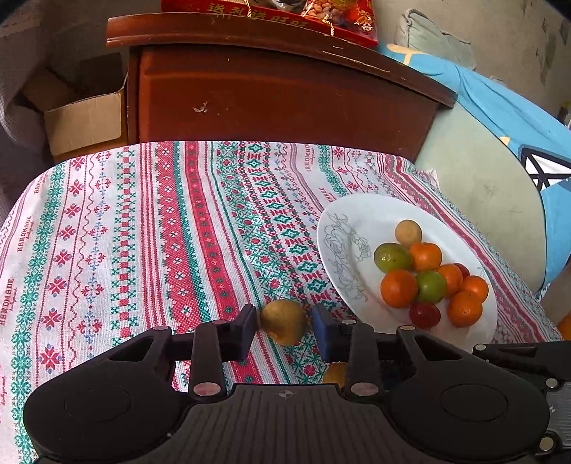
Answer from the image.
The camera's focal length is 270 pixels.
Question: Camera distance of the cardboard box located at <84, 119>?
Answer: Approximately 27.0 centimetres.

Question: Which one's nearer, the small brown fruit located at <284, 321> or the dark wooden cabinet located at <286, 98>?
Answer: The small brown fruit is closer to the camera.

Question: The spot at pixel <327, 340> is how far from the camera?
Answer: It's about 10.2 centimetres away.

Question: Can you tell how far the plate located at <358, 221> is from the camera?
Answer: Somewhere near 26.2 centimetres.

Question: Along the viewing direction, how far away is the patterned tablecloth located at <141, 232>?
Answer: 19.8 centimetres from the camera.

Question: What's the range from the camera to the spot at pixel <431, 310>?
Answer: The camera is 17.7 centimetres from the spot at pixel <431, 310>.

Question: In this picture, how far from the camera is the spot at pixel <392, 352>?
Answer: 8.7 centimetres or so.

